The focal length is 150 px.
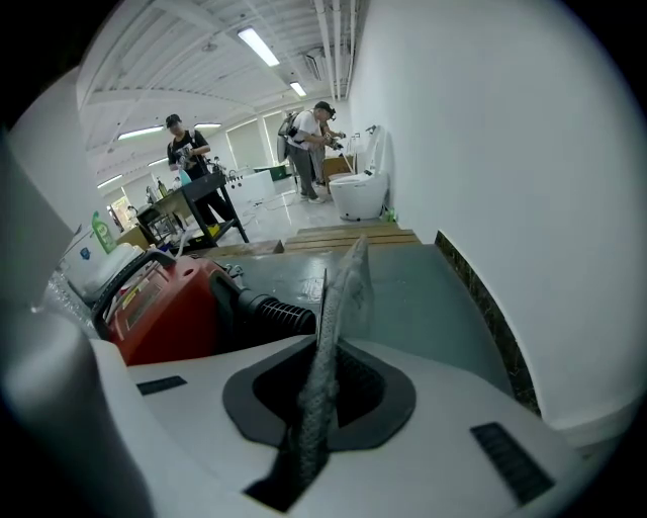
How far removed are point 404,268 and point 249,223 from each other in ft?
7.57

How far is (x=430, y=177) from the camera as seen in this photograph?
0.73 meters

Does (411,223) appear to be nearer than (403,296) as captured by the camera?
No

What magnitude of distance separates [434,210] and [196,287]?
104.2 centimetres

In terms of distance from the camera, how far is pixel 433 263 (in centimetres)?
64.4

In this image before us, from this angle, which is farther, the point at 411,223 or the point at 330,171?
the point at 330,171

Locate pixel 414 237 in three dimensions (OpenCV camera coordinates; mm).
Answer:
(663, -165, 1005)

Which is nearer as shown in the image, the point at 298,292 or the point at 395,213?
the point at 298,292

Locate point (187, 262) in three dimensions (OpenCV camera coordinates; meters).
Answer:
(-0.167, 0.003, 0.152)

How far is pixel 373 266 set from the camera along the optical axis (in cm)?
68.9

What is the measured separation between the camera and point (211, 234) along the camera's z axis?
3.925 feet

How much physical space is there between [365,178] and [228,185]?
3440mm

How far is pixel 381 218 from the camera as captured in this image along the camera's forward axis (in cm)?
166.4

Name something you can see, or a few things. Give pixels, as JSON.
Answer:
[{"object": "dust bag", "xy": [339, 305]}]

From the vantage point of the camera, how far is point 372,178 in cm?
143.0

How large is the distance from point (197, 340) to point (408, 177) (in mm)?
1397

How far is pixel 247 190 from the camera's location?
329.5 cm

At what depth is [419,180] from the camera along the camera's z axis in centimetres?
87.3
